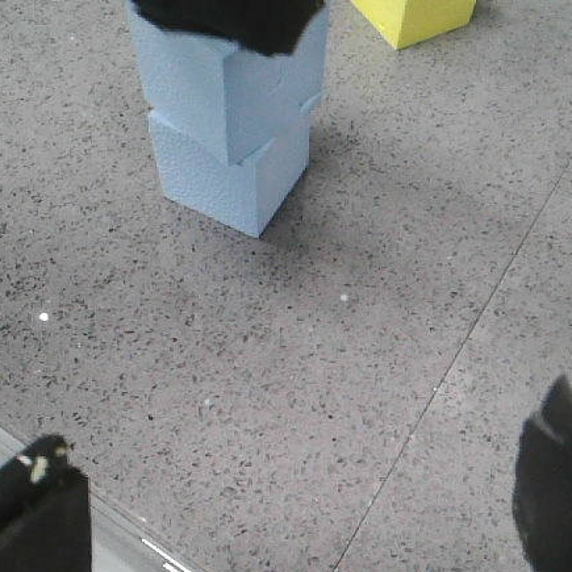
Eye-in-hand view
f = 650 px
What's the sideways correction so the jaws line up with the yellow cube? 7.2 centimeters to the right
How far in the gripper's pointing direction does the yellow cube lie beyond the fingertips? 34.5 centimeters
Give the vertical distance between the gripper's pointing direction and the yellow cube in the hand-mounted camera view. 9.0 centimeters up
